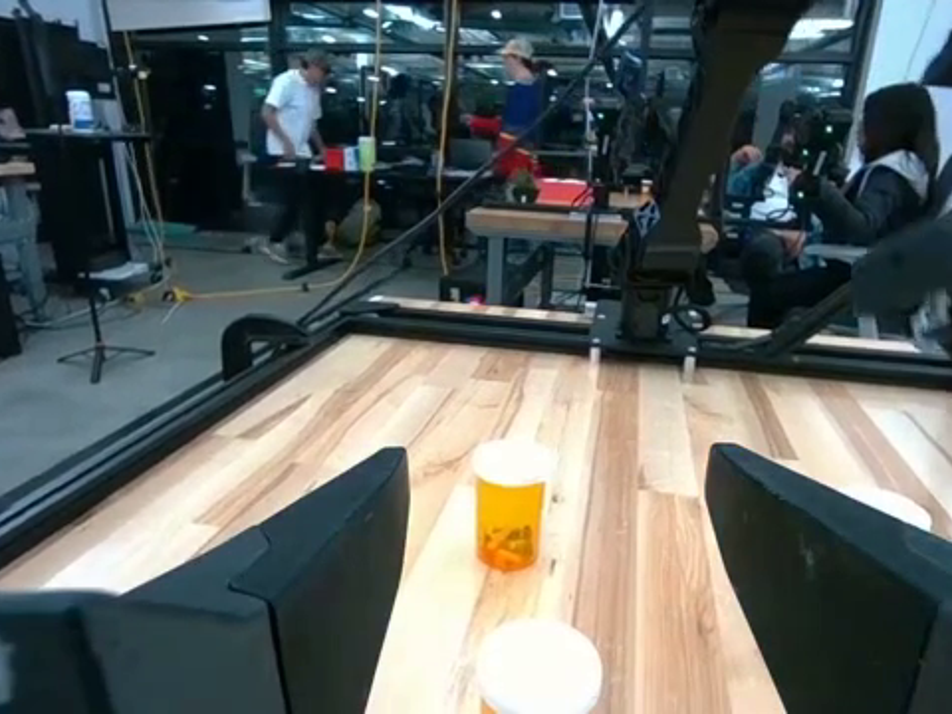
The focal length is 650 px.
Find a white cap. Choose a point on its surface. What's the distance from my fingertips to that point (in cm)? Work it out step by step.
Where the fingertips would meet: pixel (566, 476), depth ≈ 11.0 cm
White cap: pixel (538, 665), depth ≈ 23.0 cm
Forward = object depth - fingertip depth = 23.0 - 11.0 = 12.0 cm
Right of the fingertips ≈ 0.1 cm
Down from the fingertips ≈ 8.9 cm
Straight-line distance = sqrt(forward^2 + right^2 + down^2) = sqrt(12.0^2 + 0.1^2 + 8.9^2) = 14.9 cm
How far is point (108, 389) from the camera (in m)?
2.648
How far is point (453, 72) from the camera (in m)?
3.819
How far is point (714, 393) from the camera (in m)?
0.679
